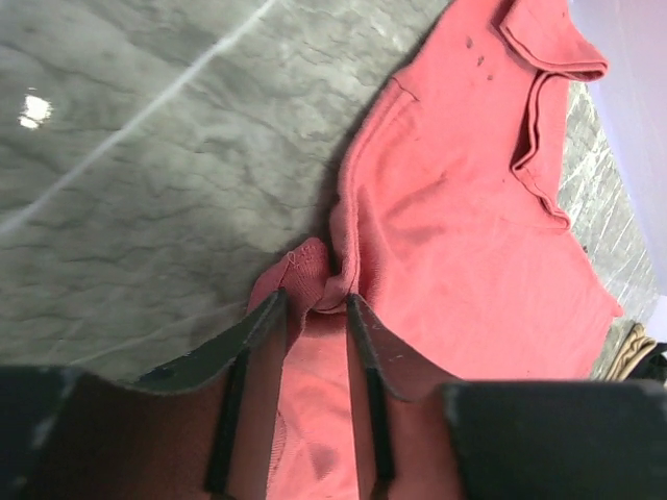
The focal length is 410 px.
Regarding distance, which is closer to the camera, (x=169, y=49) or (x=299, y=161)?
(x=169, y=49)

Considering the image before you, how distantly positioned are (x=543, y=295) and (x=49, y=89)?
1.265 feet

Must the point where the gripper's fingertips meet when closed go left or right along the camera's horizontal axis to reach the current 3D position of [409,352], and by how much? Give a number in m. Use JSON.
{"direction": "right", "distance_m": 0.023}

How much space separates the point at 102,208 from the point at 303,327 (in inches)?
3.37

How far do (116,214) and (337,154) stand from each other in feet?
0.28

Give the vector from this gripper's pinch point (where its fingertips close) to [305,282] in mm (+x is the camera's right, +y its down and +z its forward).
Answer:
(-4, -6, 13)

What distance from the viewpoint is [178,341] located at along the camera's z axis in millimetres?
148

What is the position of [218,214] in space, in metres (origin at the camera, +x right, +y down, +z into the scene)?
(-0.040, -0.014, 0.143)

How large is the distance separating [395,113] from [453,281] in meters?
0.12

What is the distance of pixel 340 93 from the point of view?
0.526ft

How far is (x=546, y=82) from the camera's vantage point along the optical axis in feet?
0.81

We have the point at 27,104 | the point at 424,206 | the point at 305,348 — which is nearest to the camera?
the point at 27,104

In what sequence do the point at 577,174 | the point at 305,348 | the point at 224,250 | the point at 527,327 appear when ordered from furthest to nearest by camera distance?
the point at 527,327, the point at 577,174, the point at 305,348, the point at 224,250

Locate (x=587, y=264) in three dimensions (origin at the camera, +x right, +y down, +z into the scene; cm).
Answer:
(25.9, 1.2, 41.1)

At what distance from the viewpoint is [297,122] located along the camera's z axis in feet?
0.50

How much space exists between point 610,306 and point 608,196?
0.591 ft

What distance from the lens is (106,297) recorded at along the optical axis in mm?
127

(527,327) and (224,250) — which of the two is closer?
(224,250)

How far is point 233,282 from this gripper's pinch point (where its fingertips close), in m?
0.03

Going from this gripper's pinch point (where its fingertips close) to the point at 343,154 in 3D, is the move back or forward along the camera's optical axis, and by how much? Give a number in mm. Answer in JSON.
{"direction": "forward", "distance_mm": 22}

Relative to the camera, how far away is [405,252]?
0.671 ft

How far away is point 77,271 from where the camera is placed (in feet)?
0.39

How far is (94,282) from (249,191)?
5.8cm

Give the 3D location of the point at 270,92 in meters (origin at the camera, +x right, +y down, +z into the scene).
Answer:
(-0.021, -0.056, 0.141)

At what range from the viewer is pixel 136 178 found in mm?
122

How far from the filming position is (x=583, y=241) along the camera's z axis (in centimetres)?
40.6

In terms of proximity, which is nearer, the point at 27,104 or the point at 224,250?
the point at 27,104
